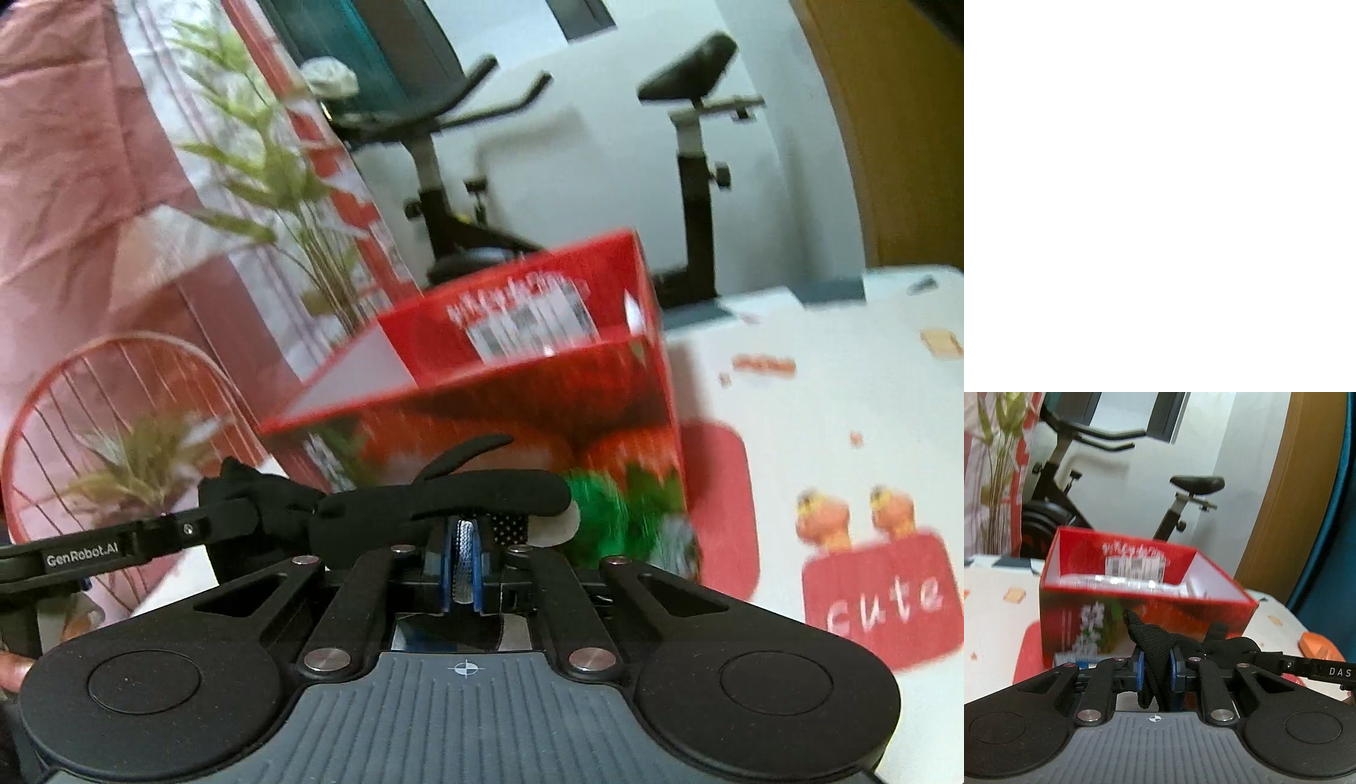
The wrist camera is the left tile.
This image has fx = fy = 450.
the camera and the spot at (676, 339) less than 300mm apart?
No.
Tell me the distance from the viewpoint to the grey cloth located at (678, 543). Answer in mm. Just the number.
200
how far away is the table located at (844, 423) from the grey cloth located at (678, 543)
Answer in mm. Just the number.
169
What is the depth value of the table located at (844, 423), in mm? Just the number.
228
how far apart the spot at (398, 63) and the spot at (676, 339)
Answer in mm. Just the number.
1375
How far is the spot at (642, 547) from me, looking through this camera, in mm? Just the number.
201
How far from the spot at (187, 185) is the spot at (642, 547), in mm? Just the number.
758
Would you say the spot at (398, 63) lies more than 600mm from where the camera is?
Yes.
